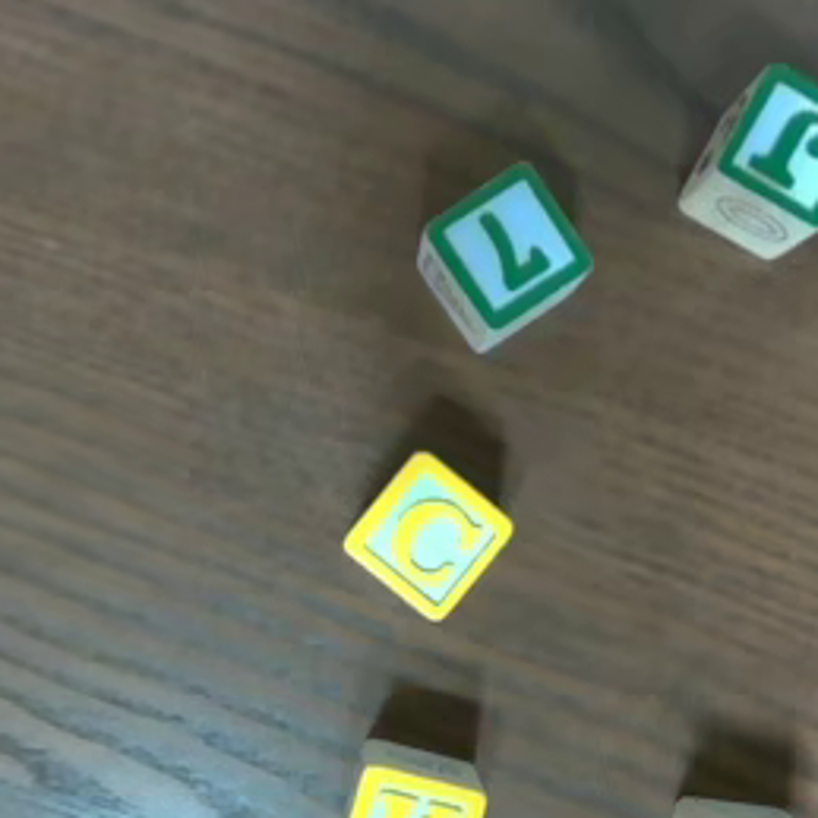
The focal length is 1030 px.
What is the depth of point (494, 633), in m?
0.27
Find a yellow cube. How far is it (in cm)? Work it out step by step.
Location: (431, 535)
Opposite edges: (390, 585), (469, 486)
Size in the image = sqrt((469 - 390)^2 + (585 - 486)^2) = 127 px
True size: about 3.0 cm
Depth = focal length * true size / size in the image = 1030 * 3.0 / 127 = 24.3 cm
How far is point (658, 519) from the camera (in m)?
0.27
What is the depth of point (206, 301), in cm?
26.8
